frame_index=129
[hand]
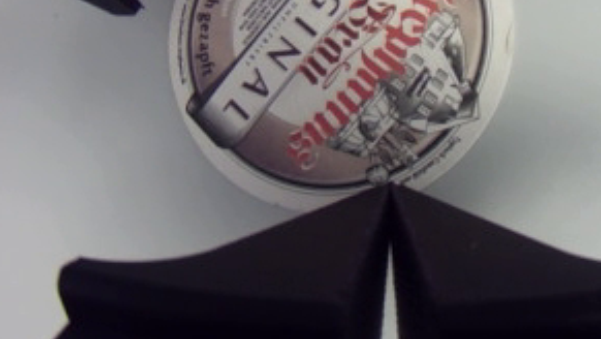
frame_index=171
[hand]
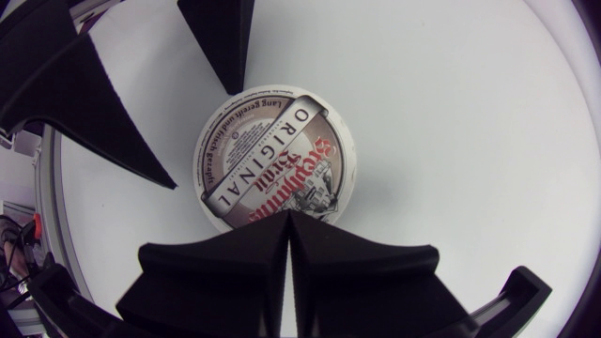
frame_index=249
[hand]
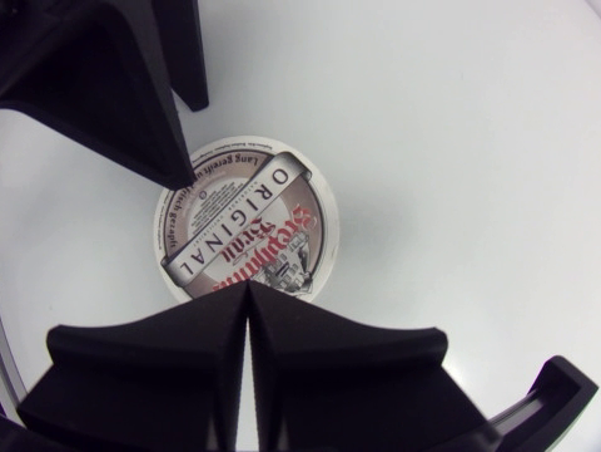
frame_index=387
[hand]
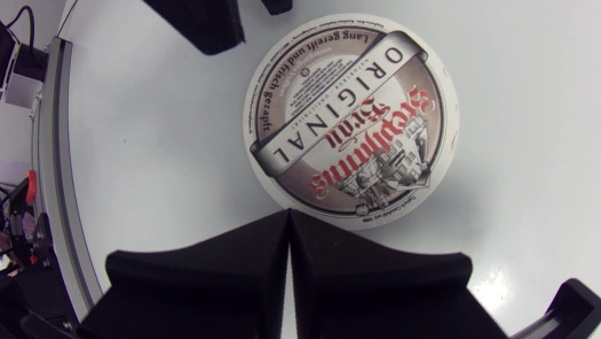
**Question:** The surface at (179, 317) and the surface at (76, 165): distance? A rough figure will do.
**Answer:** 26 centimeters.

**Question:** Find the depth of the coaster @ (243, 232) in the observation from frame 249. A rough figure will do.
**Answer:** 14 centimeters.

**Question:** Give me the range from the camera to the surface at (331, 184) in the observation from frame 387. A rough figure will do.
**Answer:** 11 centimeters.

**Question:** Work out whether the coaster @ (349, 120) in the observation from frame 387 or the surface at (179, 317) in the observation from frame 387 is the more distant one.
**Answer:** The coaster @ (349, 120) in the observation from frame 387.

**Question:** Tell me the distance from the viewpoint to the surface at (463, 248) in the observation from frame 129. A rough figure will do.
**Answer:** 8 centimeters.

